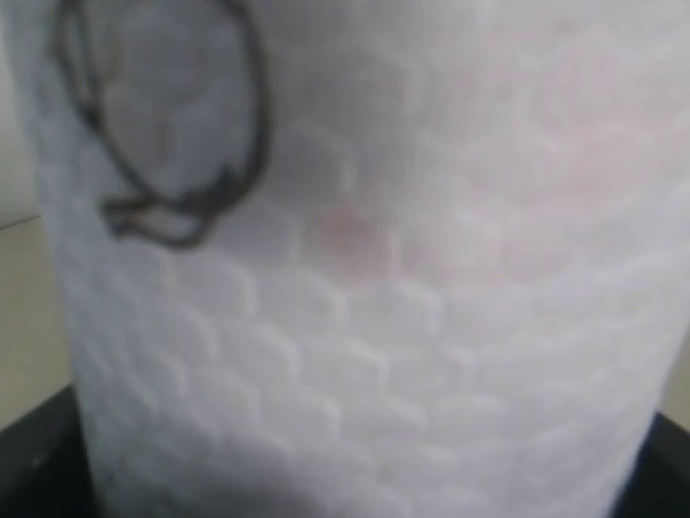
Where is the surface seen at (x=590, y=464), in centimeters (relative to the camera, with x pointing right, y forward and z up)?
(2.5, 6.6, -2.1)

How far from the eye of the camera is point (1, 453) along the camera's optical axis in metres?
0.071

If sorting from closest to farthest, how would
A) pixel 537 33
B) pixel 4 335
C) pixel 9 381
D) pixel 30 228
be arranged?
1. pixel 537 33
2. pixel 9 381
3. pixel 4 335
4. pixel 30 228

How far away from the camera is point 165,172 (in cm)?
5.1

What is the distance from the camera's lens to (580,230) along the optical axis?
2.01 inches

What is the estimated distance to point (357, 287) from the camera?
5.2 centimetres

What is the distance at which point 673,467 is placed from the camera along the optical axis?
0.070m

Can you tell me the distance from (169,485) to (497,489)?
3.3 cm

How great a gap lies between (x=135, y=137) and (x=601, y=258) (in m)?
0.040

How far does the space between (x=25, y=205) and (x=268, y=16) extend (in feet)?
2.096

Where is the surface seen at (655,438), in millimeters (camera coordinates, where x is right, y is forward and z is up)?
(37, 75, -21)

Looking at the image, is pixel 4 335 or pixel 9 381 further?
pixel 4 335

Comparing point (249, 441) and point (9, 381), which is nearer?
point (249, 441)

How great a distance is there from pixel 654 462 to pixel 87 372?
0.064 metres

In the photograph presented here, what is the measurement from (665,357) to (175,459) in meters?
0.051

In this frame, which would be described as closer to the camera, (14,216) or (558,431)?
(558,431)

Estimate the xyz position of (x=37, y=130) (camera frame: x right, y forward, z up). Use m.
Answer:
(-0.028, 0.056, 0.012)

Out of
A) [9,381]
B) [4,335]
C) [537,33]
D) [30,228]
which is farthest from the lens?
[30,228]

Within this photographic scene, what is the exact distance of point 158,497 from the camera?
6.7 cm

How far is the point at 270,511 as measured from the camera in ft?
0.205

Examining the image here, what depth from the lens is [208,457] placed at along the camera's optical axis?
6.2 centimetres

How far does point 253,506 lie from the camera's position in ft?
0.206

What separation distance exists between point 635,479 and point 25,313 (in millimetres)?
499
